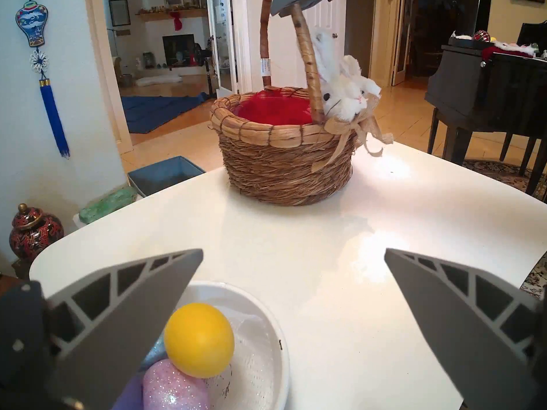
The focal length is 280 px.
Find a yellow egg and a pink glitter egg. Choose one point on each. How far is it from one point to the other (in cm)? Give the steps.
Yellow egg: pixel (199, 338), depth ~ 15.0 cm
Pink glitter egg: pixel (176, 398), depth ~ 13.9 cm
Gap across the image ~ 3.6 cm
Depth gap = 15.0 - 13.9 = 1.1 cm
Straight-line distance = sqrt(gap across the image**2 + depth gap**2) = sqrt(3.6**2 + 1.1**2) = 3.8 cm
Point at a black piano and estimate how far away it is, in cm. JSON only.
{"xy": [536, 99], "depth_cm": 92.6}
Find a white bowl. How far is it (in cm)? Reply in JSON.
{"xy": [248, 395], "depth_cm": 17.7}
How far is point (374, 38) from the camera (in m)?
4.504
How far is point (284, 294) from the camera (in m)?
0.268
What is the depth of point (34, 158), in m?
1.022
